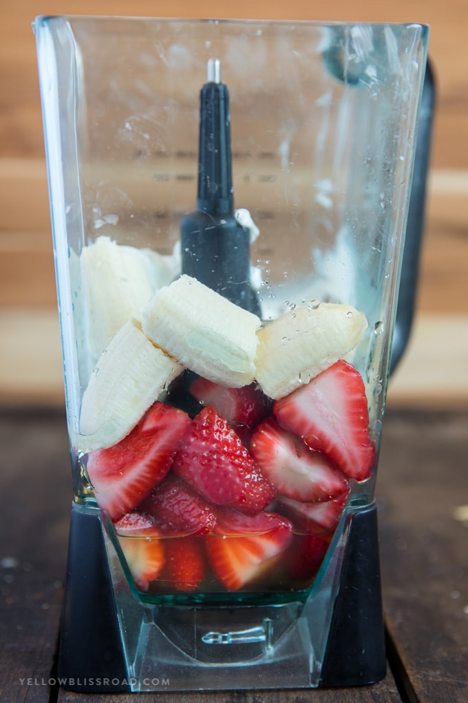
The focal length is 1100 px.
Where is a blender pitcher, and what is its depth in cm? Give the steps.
Pixel: (226, 341)
Endpoints: (217, 686), (231, 21)
Size in the image = √((231 − 217)² + (686 − 21)²) = 665 px
Real size ≈ 25.7 cm
Distance = focal length × real size / size in the image = 1100 × 25.7 / 665 = 42.5 cm
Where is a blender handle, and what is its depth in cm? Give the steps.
Pixel: (413, 222)
Endpoints: (392, 372), (428, 62)
Size in the image = √((428 − 392)² + (372 − 62)²) = 312 px
Real size ≈ 14.7 cm
Distance = focal length × real size / size in the image = 1100 × 14.7 / 312 = 51.8 cm
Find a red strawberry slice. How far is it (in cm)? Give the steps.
Pixel: (332, 418)
Endpoints: (310, 382), (367, 477)
Size in the image = √((367 − 310)² + (477 − 382)²) = 111 px
Real size ≈ 4.2 cm
Distance = focal length × real size / size in the image = 1100 × 4.2 / 111 = 41.6 cm
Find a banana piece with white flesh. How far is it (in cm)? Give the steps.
Pixel: (122, 387)
Endpoints: (84, 451), (149, 341)
Size in the image = √((149 − 84)² + (451 − 341)²) = 128 px
Real size ≈ 4.7 cm
Distance = focal length × real size / size in the image = 1100 × 4.7 / 128 = 40.4 cm
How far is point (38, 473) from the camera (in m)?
0.659
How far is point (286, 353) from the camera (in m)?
0.404
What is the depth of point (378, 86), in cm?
42.6
